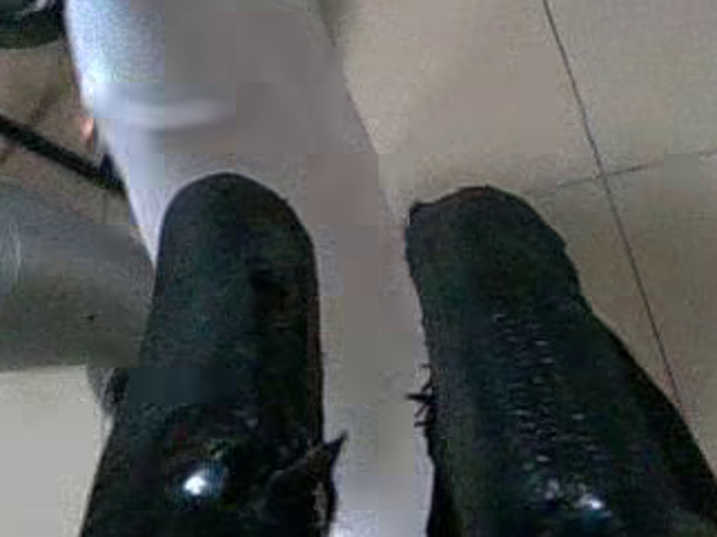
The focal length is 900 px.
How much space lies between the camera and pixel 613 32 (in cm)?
93.3

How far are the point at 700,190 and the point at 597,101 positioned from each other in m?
0.134

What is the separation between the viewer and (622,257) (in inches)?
33.64

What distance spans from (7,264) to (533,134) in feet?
2.064

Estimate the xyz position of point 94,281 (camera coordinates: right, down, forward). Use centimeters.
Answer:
(-13.2, 0.6, 44.9)

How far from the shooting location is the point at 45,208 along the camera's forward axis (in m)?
0.439

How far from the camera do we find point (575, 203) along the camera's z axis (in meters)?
0.878

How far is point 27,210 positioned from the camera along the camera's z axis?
0.426 meters

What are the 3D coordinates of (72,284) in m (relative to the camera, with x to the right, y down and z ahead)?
(-0.139, 0.007, 0.434)

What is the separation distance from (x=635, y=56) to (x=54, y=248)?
0.686 metres

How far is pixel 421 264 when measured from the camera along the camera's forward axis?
0.089m

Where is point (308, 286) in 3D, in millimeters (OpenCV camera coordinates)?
(-4, 1, 82)

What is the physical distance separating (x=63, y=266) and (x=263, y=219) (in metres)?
0.371

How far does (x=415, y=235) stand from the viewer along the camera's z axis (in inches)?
3.77

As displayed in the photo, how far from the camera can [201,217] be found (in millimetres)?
86

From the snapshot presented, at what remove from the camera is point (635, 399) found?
0.227ft
